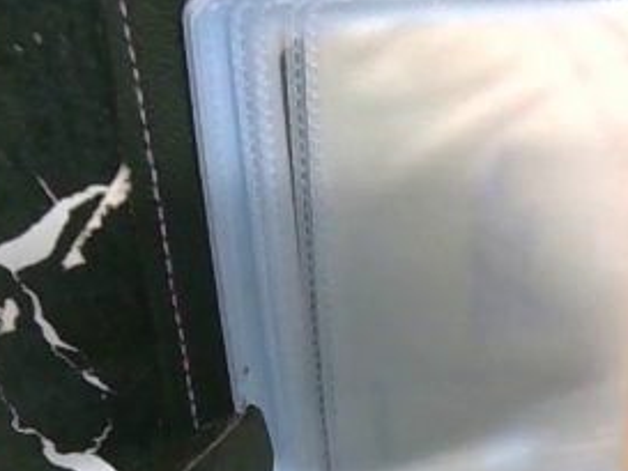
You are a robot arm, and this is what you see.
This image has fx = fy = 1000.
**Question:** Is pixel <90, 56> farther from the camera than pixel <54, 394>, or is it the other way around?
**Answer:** pixel <54, 394>

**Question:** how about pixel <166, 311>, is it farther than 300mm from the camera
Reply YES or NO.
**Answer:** NO

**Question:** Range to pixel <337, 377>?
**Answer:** 160mm

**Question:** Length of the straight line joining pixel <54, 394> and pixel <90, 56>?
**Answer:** 57mm

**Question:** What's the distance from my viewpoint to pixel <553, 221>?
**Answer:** 154mm

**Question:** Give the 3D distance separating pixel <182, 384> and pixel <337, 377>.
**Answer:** 26mm

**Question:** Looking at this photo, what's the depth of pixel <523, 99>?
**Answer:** 147mm

